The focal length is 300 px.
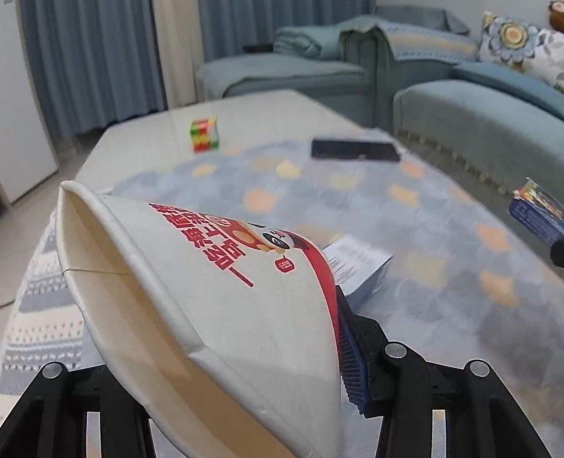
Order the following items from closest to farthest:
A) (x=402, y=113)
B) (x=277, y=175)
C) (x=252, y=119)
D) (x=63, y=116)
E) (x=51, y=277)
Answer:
1. (x=51, y=277)
2. (x=277, y=175)
3. (x=252, y=119)
4. (x=402, y=113)
5. (x=63, y=116)

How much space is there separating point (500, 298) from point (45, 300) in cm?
53.9

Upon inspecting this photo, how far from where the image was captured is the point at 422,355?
218 mm

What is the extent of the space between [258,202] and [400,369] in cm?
35.5

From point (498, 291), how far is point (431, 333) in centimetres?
10.8

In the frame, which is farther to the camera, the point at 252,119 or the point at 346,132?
the point at 252,119

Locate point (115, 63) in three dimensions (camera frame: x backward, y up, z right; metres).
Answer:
(-1.533, 1.121, -1.113)

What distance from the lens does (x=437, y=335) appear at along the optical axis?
23.2cm

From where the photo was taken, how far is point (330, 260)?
25.4 cm

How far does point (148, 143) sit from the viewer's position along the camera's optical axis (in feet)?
2.203

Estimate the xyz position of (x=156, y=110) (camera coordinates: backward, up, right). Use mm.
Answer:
(-1852, 844, -890)

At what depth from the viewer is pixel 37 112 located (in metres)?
1.229

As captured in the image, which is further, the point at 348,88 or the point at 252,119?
the point at 348,88

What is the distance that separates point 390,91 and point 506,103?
20.63 inches

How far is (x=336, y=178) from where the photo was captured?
1.470ft

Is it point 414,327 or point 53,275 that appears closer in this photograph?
point 414,327

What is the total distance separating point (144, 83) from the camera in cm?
170.7

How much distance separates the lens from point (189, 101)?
1.906m

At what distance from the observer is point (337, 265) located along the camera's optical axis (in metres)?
0.248

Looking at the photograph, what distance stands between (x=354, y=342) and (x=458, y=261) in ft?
0.930

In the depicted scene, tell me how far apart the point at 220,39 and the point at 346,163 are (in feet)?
6.079

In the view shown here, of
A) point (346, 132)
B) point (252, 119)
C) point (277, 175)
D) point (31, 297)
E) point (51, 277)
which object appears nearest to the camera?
point (31, 297)

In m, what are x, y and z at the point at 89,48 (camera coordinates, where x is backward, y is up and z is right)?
(-1.379, 1.207, -1.267)
